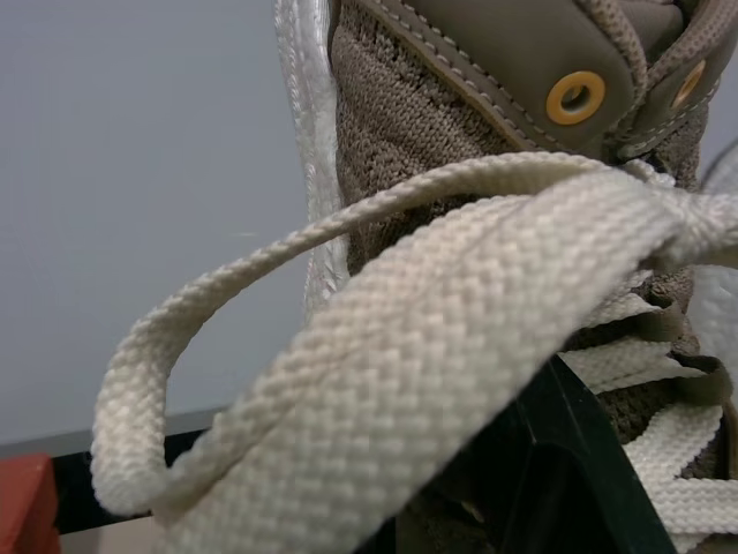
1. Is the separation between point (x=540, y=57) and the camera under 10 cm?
Yes
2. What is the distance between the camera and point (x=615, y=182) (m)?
Roughly 0.061 m
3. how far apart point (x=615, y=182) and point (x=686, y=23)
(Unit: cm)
Roughly 3.9 cm
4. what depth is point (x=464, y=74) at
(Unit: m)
Roughly 0.076 m
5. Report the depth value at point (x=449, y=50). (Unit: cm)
Roughly 7.5 cm
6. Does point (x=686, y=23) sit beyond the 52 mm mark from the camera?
Yes
